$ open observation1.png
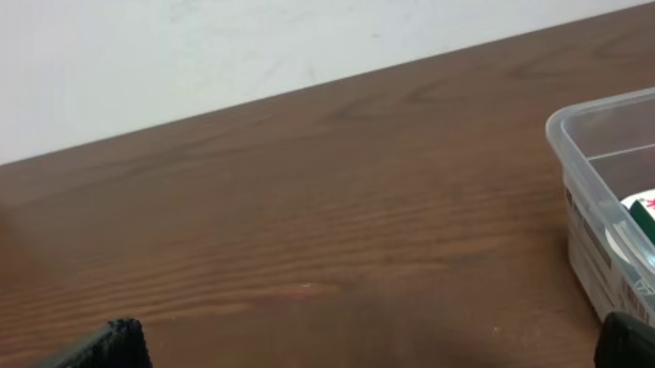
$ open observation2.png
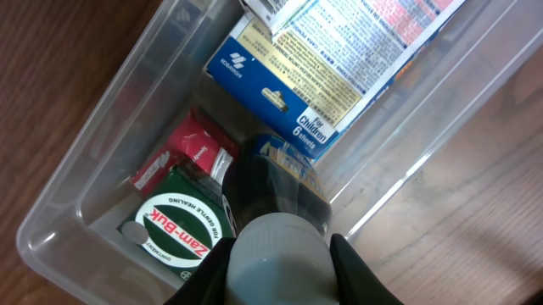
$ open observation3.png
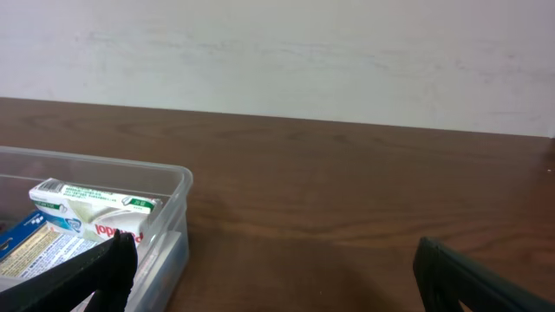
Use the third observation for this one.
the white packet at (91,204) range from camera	24.0 centimeters
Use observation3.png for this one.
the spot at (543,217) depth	37.1 centimeters
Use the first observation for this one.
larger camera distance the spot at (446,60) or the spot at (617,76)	the spot at (446,60)
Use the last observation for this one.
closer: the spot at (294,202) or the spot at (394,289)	the spot at (394,289)
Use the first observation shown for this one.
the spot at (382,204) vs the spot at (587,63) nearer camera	the spot at (382,204)
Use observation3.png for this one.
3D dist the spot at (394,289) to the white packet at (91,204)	28.8 centimeters
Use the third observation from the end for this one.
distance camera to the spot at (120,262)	42.1 centimeters
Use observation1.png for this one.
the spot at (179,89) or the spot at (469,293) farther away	the spot at (179,89)
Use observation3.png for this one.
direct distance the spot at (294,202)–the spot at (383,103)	33.3 centimeters
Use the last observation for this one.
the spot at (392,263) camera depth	29.5 centimeters
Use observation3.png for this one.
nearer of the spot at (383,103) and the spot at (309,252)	the spot at (309,252)
